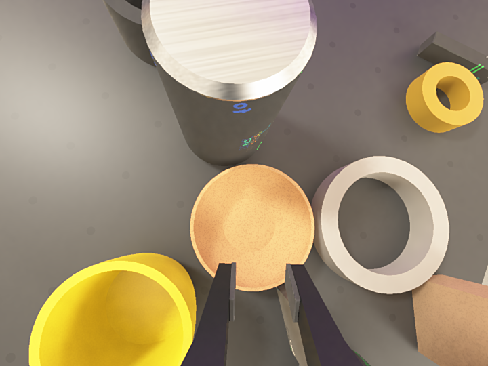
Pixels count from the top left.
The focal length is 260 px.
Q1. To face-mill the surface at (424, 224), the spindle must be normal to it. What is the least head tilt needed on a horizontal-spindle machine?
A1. roughly 0 degrees

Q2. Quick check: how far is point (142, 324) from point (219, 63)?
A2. roughly 181 mm

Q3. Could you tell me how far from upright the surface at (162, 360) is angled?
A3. roughly 4 degrees

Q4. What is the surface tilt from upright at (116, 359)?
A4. roughly 5 degrees

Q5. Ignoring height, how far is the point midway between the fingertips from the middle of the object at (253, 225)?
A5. roughly 23 mm

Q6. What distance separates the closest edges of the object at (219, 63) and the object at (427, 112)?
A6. roughly 135 mm

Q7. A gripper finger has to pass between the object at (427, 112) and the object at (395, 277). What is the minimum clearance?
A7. roughly 52 mm

